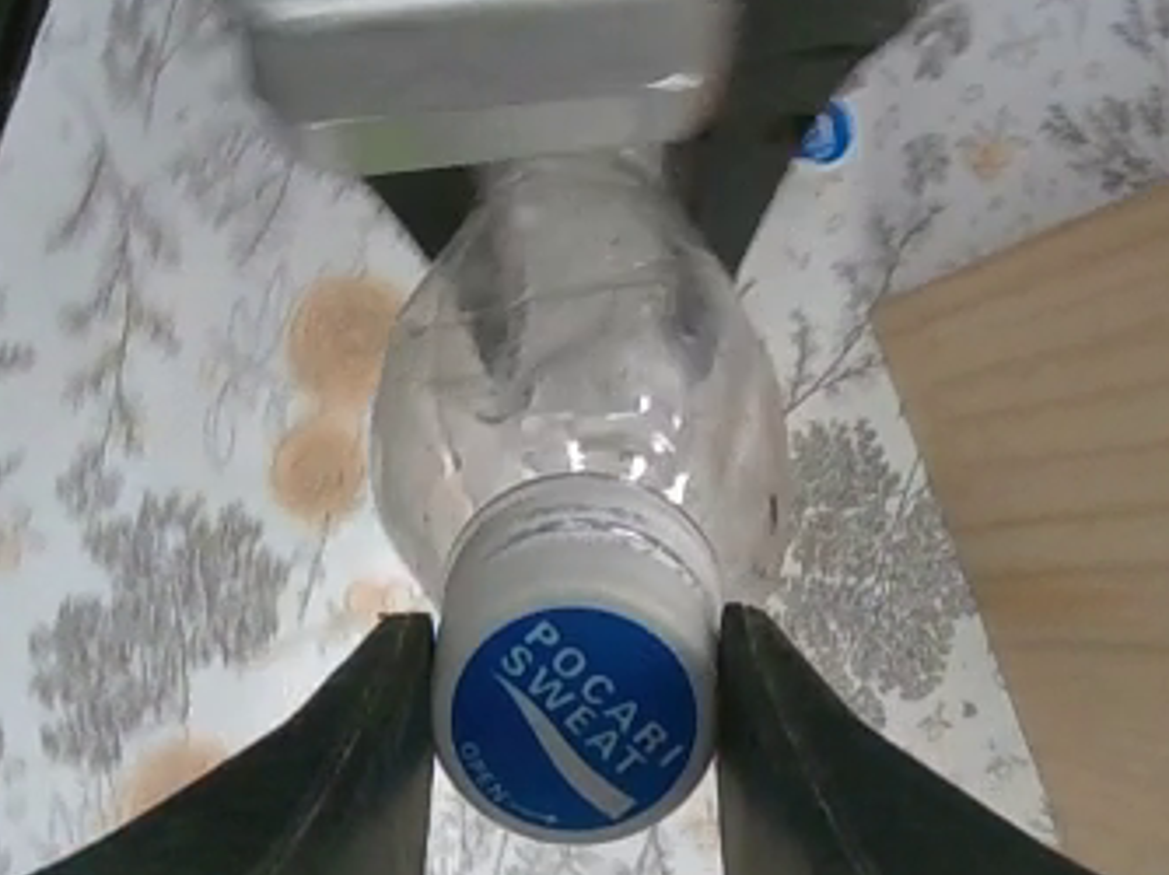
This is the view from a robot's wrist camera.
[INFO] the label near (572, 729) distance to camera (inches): 5.3
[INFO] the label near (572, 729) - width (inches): 1.0
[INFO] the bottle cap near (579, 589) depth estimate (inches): 5.3
